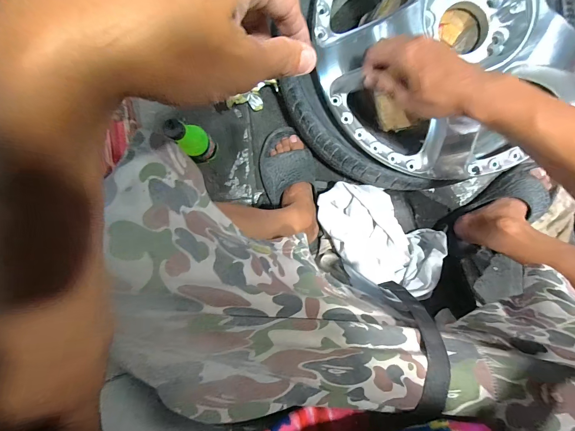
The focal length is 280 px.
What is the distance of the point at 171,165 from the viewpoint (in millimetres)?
222

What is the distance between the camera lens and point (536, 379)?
0.265 metres

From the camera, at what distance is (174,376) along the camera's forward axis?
0.702ft

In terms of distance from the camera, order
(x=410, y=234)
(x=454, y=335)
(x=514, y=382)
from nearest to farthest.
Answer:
(x=514, y=382) → (x=454, y=335) → (x=410, y=234)

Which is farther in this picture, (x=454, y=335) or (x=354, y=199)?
(x=354, y=199)

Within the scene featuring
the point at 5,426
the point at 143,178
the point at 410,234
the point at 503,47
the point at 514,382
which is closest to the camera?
the point at 5,426

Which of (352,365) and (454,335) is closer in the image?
(352,365)

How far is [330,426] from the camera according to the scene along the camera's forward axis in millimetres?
255

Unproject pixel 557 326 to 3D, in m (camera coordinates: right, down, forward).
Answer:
(0.314, 0.129, 0.327)

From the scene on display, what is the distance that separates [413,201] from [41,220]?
2.186ft

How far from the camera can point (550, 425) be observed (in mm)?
255

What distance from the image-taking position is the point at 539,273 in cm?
42.8

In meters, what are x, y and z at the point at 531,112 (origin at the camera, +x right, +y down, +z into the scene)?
(0.210, -0.089, 0.242)

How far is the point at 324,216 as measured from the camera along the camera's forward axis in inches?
21.88

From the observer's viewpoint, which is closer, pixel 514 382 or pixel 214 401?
pixel 214 401

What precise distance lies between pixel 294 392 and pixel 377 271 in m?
0.334

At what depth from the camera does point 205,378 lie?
221 millimetres

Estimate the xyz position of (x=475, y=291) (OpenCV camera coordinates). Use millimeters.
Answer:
(441, 178, 658)

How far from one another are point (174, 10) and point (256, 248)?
0.726 feet

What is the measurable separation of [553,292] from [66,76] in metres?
0.544

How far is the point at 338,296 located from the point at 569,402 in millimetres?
225

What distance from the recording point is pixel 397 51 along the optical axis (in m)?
0.313
